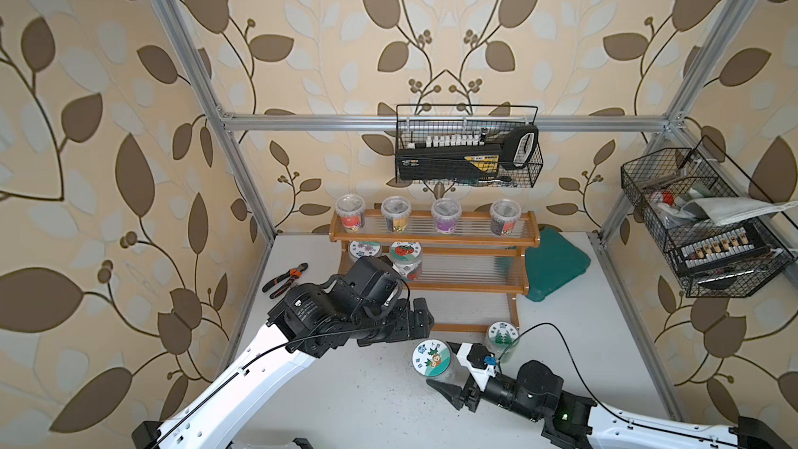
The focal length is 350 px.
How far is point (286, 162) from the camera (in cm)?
105.4
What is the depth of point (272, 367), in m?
0.399
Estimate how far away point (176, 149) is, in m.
0.787
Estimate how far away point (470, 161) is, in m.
0.837
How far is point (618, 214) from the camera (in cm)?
118.1
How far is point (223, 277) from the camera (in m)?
0.999
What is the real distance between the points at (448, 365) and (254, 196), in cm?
85.0
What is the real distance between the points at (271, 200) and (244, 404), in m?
0.904
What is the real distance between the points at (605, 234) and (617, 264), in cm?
11.4
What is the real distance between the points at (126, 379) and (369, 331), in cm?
53.0
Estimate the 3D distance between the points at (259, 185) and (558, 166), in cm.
93.4
